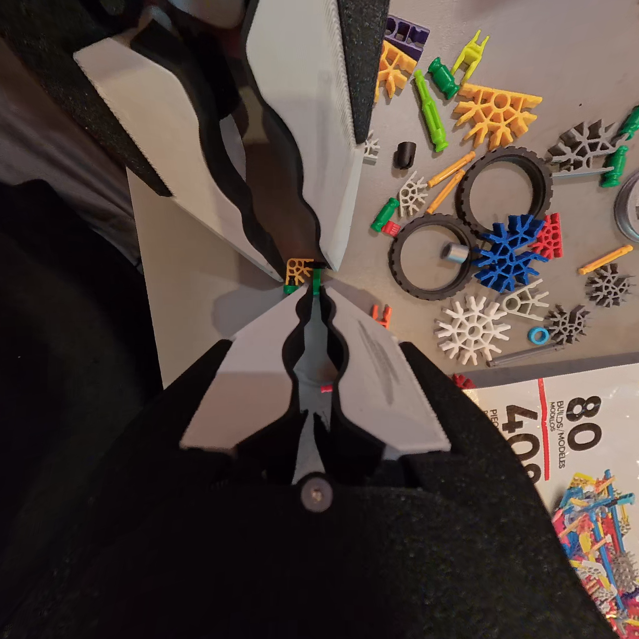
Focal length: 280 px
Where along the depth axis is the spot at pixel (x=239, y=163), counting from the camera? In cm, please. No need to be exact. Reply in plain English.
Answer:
Approximately 13 cm.
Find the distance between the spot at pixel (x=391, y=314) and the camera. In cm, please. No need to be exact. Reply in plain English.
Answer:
That's 15 cm.
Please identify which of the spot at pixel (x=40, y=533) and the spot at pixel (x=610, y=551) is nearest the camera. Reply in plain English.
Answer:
The spot at pixel (x=40, y=533) is the nearer one.
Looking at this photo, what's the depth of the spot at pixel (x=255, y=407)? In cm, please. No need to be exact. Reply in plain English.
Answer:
Approximately 7 cm.
